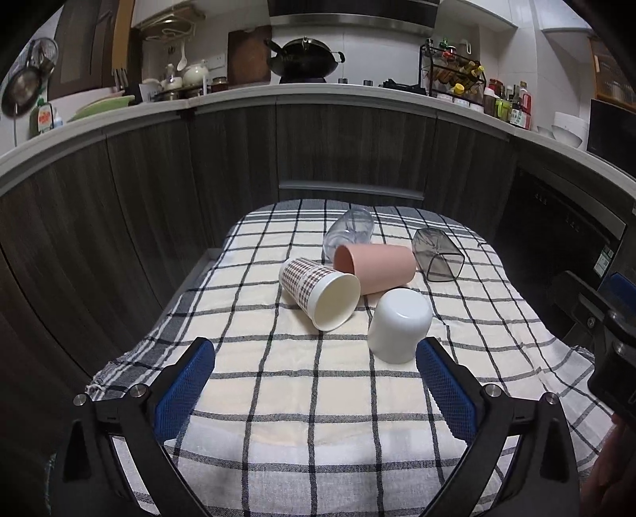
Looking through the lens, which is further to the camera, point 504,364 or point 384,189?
point 384,189

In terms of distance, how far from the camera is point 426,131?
722mm

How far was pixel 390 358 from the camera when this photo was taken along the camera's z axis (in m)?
0.245

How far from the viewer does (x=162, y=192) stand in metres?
0.724

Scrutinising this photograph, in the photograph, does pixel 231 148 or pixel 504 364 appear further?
pixel 231 148

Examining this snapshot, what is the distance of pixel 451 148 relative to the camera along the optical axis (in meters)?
0.743

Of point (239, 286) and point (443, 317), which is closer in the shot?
point (443, 317)

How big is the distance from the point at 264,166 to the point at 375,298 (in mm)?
757

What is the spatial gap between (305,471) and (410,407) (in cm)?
11.9

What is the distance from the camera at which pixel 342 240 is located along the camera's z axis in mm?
363

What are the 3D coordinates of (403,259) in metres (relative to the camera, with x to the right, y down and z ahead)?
(0.122, -0.015, 0.325)

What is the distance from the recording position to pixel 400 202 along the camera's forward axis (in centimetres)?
91.0

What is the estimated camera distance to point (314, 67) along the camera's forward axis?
0.783m

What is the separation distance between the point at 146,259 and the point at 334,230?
0.678m

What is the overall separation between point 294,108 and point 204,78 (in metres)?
0.734

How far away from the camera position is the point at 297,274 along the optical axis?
293 mm

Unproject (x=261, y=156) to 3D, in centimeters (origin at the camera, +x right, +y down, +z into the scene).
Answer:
(-20.7, -43.5, 85.5)
